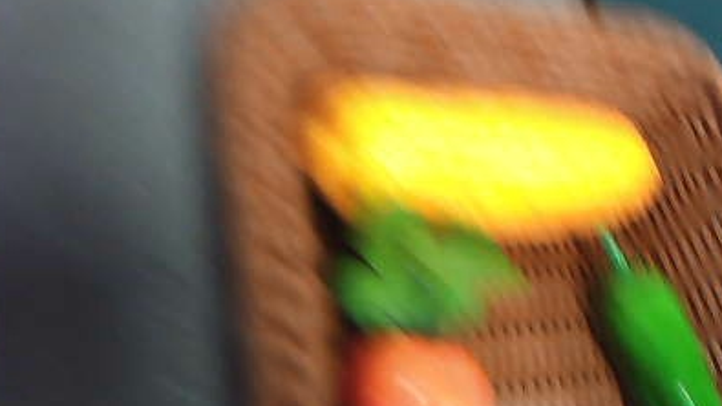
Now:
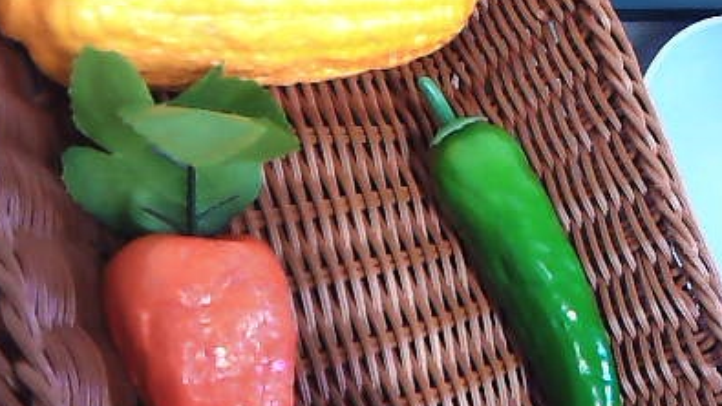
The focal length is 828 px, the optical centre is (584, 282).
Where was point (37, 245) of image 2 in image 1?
[318, 337]
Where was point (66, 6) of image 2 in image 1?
[363, 160]
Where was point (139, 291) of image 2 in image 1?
[375, 384]
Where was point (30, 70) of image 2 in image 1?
[319, 201]
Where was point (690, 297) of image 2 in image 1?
out of view
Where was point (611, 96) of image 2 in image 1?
out of view
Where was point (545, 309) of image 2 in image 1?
out of view
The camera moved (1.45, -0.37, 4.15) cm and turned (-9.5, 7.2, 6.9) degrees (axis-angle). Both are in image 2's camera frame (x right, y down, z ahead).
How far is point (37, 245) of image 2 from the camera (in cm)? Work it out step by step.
In image 1: (318, 337)
Lens distortion: small
Without the rotation = (318, 337) rotated by (9.5, -7.2, -6.9) degrees = (199, 239)
Disparity in x = 199 − 37 = 162 px
Pixels from centre = 199 − 584 = -385 px
Depth = (focal length × move right − pixels from centre × move ahead) ÷ disparity = (828 × 1.45 − (-385) × 4.15) ÷ 162 = (1200.6 − (-1597.75)) ÷ 162 = 2798.35 ÷ 162 = 17.3 cm
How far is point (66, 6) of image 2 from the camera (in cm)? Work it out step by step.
In image 1: (363, 160)
Lens distortion: small
Without the rotation = (363, 160) rotated by (9.5, -7.2, -6.9) degrees = (213, 43)
Disparity in x = 213 − 66 = 147 px
Pixels from centre = 213 − 584 = -371 px
Depth = (focal length × move right − pixels from centre × move ahead) ÷ disparity = (828 × 1.45 − (-371) × 4.15) ÷ 147 = (1200.6 − (-1539.65)) ÷ 147 = 2740.25 ÷ 147 = 18.6 cm
